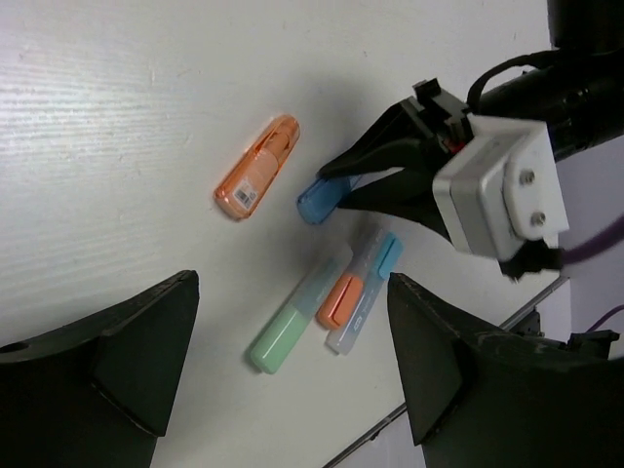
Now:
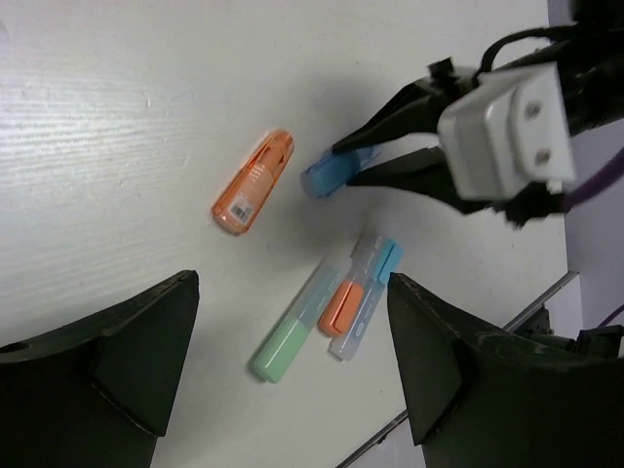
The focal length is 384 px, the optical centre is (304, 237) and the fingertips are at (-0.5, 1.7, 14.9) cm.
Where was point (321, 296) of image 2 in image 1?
[321, 288]
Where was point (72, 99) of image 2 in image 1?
[73, 67]
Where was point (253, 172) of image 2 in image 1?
[258, 157]
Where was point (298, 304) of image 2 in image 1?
[298, 294]
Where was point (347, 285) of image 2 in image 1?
[347, 277]
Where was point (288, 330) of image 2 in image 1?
[287, 320]
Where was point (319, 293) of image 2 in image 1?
[319, 285]
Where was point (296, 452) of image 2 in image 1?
[290, 447]
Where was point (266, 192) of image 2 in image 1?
[270, 178]
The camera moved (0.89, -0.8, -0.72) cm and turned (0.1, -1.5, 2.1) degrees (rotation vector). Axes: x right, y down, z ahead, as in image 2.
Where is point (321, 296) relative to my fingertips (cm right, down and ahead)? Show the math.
Same point in image 1: (321, 288)
Lens distortion: small
With the camera's turn undone = (321, 288) rotated by (-0.1, 1.5, -2.1) degrees = (333, 288)
Disparity in x = 333 - 321 = 12 px
Pixels from centre = 333 - 304 = 29 px
Depth = (focal length * move right - pixels from centre * move ahead) / disparity = (384 * 0.89 - 29 * (-0.72)) / 12 = (341.76 - (-20.88)) / 12 = 362.64 / 12 = 30.2 cm
Right of the camera = (x - centre x) * depth / focal length = (321 - 304) * 30.2 / 384 = 1.3 cm
Down from the camera = (y - centre y) * depth / focal length = (296 - 237) * 30.2 / 384 = 4.6 cm
Offset = (right, down, depth) - fingertips = (1.3, 4.6, 30.2) - (-0.5, 1.7, 14.9) = (1.8, 2.9, 15.3) cm
If I closed now, would that point be between the fingertips? no
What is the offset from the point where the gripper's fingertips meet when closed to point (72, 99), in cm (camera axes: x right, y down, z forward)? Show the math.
Same point in image 1: (73, 67)
Lens distortion: small
With the camera's turn undone = (73, 67) rotated by (-0.1, 1.5, -2.1) degrees = (81, 79)
Disparity in y = 79 - 99 = -20 px
Pixels from centre = 79 - 237 = -158 px
Depth = (focal length * move down - pixels from centre * move ahead) / disparity = (384 * (-0.8) - (-158) * (-0.72)) / (-20) = (-307.2 - 113.76) / (-20) = -420.96 / (-20) = 21.0 cm
Right of the camera ≈ -12.8 cm
Down from the camera ≈ -7.7 cm
Offset = (right, down, depth) - fingertips = (-12.8, -7.7, 21.0) - (-0.5, 1.7, 14.9) = (-12.3, -9.4, 6.1) cm
If I closed now, would that point be between the fingertips? no
